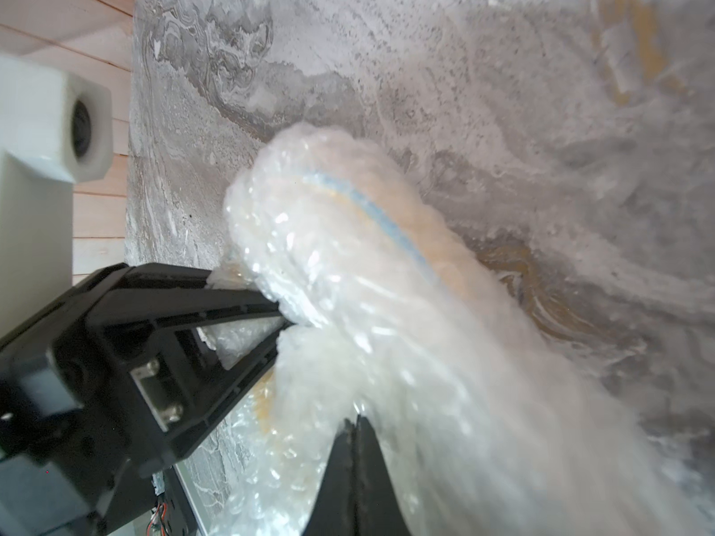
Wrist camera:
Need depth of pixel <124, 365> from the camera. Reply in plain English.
Seen from the camera, pixel <124, 365> lies at a depth of 10.4 cm.
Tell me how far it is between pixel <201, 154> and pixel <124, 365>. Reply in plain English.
The direct distance between pixel <201, 154> and pixel <124, 365> works out to 21.5 cm.
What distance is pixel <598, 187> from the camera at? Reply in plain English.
The range from the camera to pixel <598, 187> is 9.0 cm.
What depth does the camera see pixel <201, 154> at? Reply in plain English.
From the lens, pixel <201, 154> is about 26.7 cm away.
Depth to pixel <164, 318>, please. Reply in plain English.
Looking through the camera, pixel <164, 318> is about 11.4 cm away.
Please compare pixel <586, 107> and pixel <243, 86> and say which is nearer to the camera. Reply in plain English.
In the depth comparison of pixel <586, 107> and pixel <243, 86>, the closer one is pixel <586, 107>.
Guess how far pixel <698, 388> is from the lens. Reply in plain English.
The distance from the camera to pixel <698, 388> is 8.0 cm.
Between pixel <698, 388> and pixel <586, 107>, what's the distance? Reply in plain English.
Between pixel <698, 388> and pixel <586, 107>, the distance is 8.0 cm.
